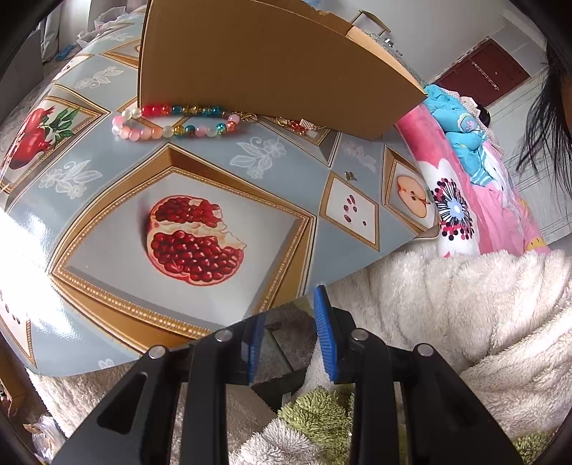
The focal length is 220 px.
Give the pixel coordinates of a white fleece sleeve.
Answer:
(447, 304)

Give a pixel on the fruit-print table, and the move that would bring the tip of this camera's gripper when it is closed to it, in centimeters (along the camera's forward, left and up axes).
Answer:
[107,200], offset (-1.5, 12.5, 6.3)

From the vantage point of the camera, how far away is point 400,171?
30.7 cm

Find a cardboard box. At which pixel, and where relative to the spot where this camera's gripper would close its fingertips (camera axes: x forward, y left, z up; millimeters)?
(257, 61), offset (10, 23, 188)

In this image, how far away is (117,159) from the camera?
0.126 m

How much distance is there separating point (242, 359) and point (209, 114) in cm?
20.5

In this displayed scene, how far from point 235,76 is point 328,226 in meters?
0.163

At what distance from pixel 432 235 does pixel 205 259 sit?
34.5 centimetres

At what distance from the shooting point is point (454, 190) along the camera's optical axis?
373mm

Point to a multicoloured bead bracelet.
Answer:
[172, 122]

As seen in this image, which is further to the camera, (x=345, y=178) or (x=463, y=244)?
(x=463, y=244)

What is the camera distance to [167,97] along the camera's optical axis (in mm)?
148

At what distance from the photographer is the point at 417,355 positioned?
0.061 meters

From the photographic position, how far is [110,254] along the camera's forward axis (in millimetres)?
106

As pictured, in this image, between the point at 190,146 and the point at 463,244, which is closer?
the point at 190,146

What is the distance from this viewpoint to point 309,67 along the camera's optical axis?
156 millimetres

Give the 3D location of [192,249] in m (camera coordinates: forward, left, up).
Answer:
(0.135, 0.061, -0.006)

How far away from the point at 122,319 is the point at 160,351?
0.054 metres

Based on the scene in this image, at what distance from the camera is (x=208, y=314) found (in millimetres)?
121

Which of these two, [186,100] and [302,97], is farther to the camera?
[302,97]

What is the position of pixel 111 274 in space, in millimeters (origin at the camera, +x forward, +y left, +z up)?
(101, 105, -20)
